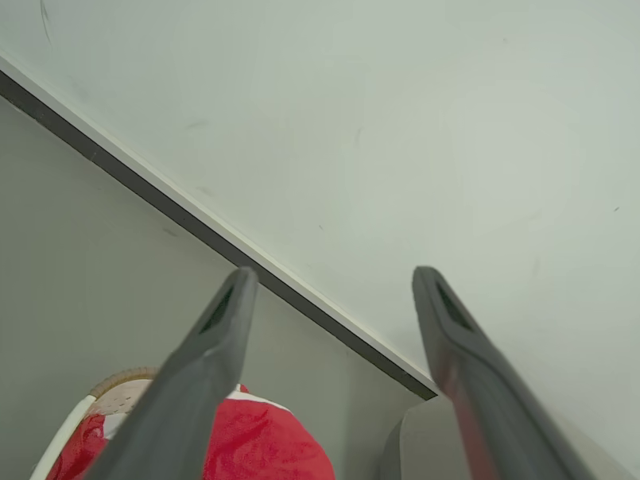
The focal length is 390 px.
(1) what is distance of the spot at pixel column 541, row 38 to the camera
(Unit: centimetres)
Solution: 53.3 centimetres
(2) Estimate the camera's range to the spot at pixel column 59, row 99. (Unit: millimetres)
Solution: 648 millimetres
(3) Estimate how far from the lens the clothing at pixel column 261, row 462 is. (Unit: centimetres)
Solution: 43.8 centimetres
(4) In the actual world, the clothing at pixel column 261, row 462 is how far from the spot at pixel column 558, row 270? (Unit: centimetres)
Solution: 64.2 centimetres
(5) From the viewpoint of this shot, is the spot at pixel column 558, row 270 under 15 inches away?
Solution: No
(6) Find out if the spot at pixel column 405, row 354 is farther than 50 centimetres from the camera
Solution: Yes
